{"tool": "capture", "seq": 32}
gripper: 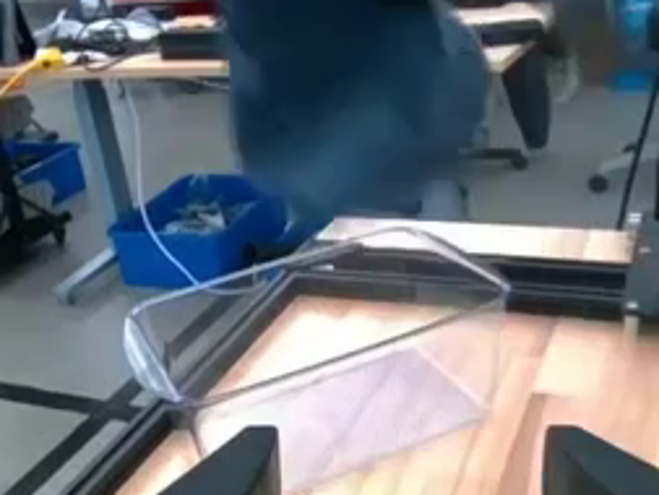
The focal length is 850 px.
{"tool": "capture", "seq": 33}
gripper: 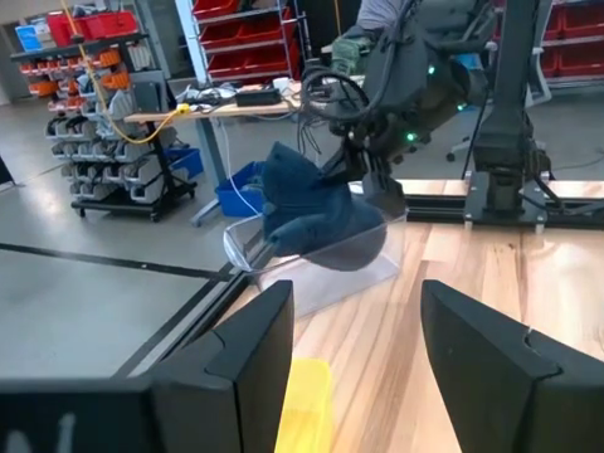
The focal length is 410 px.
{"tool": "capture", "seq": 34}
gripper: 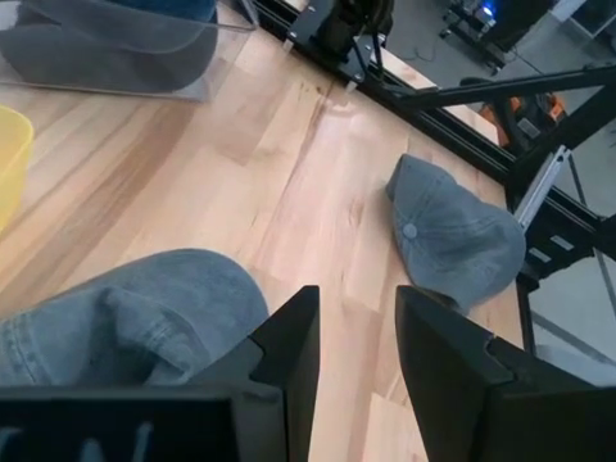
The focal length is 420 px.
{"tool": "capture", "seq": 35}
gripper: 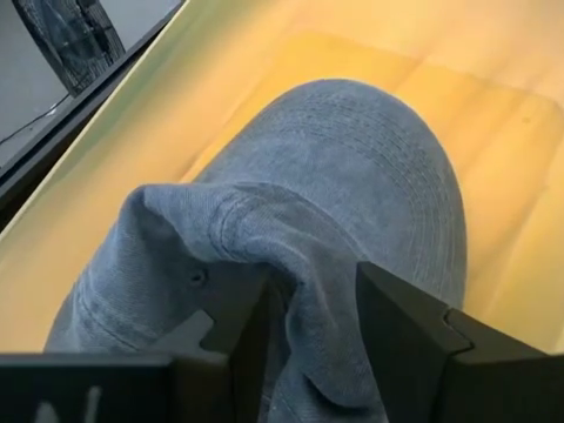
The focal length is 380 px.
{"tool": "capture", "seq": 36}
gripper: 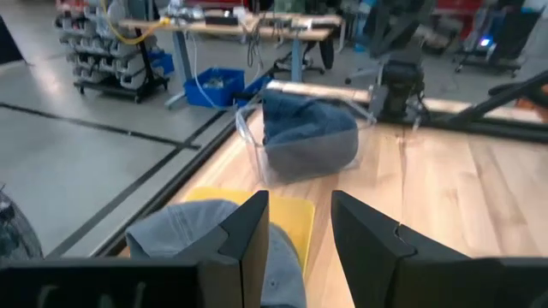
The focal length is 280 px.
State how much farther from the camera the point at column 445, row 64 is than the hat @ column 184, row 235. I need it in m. 3.41
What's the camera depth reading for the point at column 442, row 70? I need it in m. 3.52
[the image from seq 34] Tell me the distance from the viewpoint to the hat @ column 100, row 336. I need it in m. 0.24
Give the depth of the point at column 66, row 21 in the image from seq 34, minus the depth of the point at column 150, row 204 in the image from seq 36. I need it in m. -0.17
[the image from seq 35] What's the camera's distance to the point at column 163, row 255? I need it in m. 0.12
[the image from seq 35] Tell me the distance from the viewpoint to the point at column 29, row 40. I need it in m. 1.68
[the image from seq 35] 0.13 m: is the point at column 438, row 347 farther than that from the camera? No
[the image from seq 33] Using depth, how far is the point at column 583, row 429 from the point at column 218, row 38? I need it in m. 5.81
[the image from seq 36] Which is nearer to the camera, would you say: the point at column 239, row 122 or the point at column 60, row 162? point at column 239, row 122
